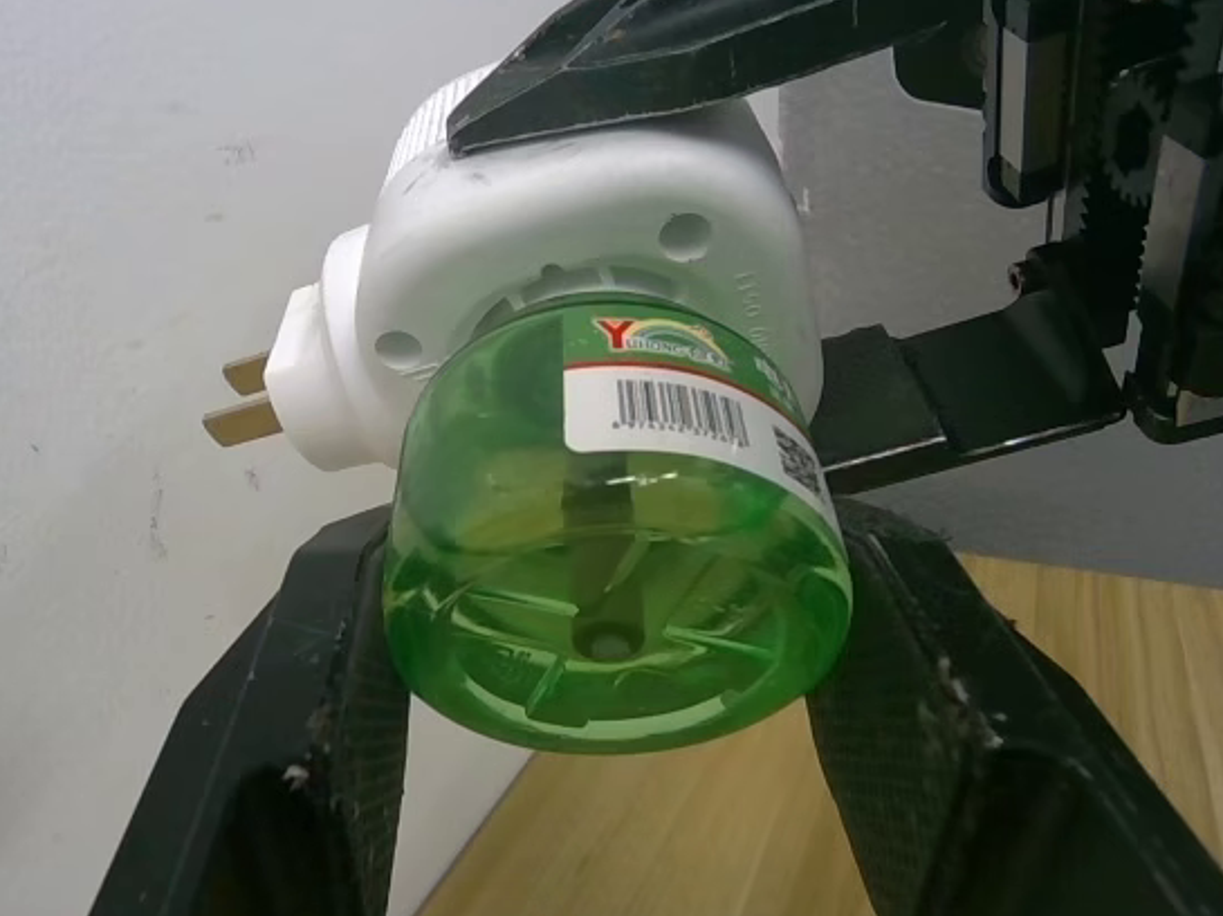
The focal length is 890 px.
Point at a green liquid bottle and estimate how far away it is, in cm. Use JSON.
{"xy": [613, 575], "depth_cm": 7.0}
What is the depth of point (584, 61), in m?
0.083
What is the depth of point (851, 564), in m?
0.079
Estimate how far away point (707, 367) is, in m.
0.075
